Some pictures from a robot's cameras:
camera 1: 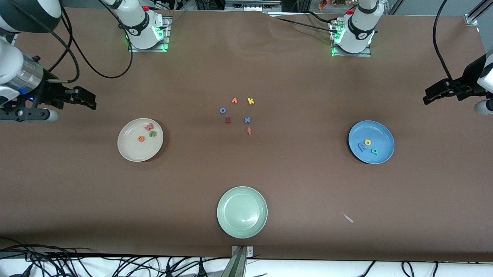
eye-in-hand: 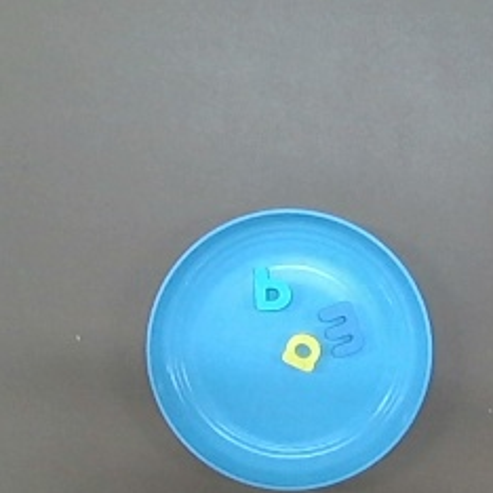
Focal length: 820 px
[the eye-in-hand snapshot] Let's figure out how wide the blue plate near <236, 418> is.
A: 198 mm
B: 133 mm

A

